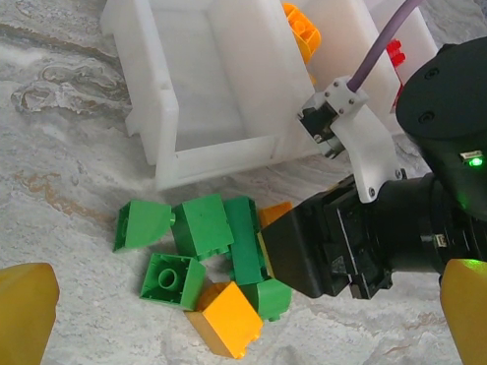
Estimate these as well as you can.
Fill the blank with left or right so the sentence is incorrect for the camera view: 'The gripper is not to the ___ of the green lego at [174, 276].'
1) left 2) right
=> 2
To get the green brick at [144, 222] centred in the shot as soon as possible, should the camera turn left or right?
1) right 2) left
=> 2
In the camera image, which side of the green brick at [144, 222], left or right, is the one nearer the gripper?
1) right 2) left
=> 1
